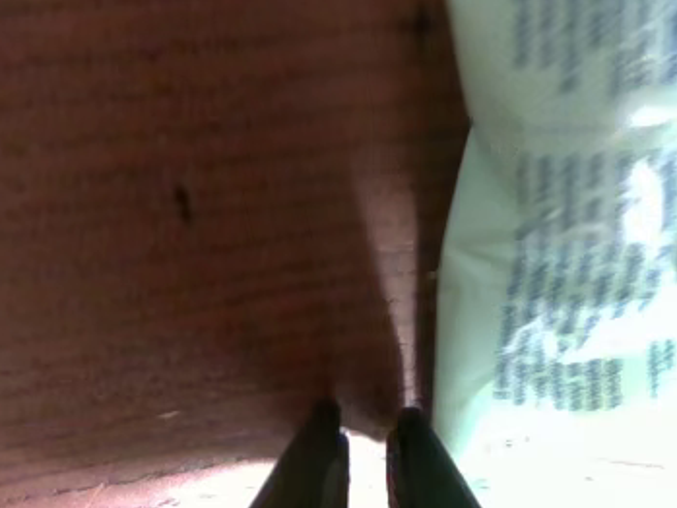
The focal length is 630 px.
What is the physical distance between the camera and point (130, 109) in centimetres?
7.6

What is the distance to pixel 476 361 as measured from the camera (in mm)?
90

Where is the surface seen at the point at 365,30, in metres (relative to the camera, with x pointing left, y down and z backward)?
(-0.003, -0.028, -0.078)

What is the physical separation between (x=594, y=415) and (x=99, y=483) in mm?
74

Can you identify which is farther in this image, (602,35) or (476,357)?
(476,357)

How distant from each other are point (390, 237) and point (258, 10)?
0.035 meters

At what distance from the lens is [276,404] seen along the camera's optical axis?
0.095 meters

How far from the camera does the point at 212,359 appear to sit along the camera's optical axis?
9.0cm

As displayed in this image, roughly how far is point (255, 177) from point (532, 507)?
0.072 meters

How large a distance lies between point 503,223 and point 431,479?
3.3 cm

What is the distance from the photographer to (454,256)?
0.085 meters

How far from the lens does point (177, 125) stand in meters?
0.078

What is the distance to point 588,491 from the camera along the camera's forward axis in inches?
4.17

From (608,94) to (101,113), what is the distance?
60mm

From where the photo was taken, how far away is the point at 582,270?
8.3cm

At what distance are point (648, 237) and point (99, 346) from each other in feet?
0.244

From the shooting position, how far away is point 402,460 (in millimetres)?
76

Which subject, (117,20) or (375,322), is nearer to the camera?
(117,20)

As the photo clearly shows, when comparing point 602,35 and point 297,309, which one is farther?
point 297,309

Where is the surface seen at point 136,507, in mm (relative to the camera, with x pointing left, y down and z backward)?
(30, 37, -96)

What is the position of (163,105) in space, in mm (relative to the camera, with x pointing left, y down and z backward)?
(21, -18, -77)
